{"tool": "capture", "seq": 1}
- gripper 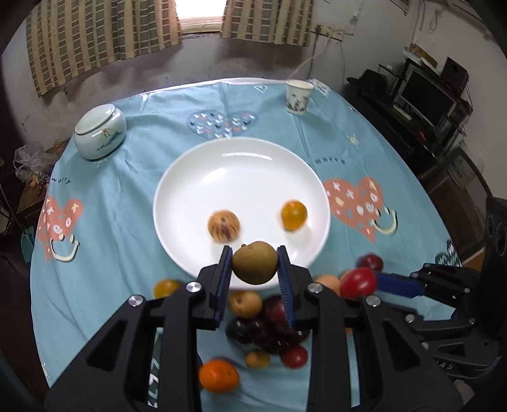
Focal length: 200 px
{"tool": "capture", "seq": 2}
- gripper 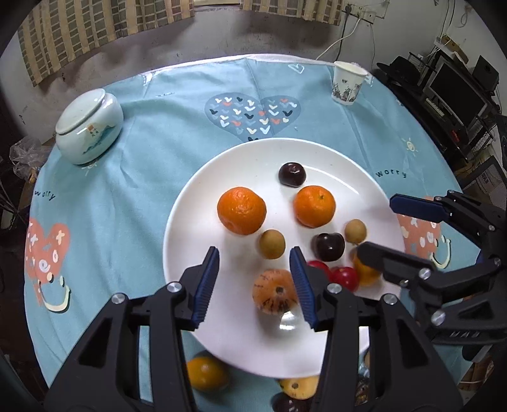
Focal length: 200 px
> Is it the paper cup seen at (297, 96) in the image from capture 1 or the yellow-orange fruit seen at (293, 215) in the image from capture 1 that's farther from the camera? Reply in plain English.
The paper cup sits farther back.
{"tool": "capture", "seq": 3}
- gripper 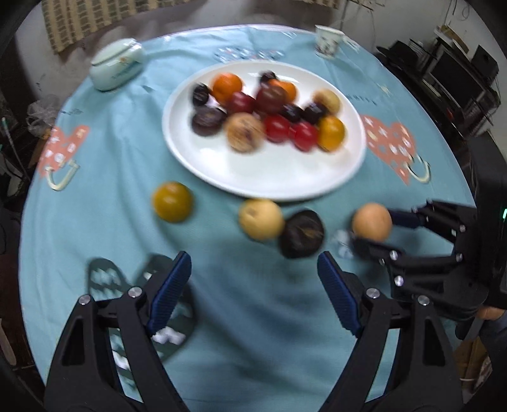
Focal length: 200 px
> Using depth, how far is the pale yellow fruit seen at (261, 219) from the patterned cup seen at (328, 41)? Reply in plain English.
About 46.7 cm.
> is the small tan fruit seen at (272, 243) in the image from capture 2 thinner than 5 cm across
Yep.
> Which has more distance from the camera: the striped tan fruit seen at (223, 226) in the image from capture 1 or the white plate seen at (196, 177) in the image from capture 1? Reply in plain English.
The white plate is the more distant one.
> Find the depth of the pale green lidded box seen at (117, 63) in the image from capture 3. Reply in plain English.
Around 23.7 cm.
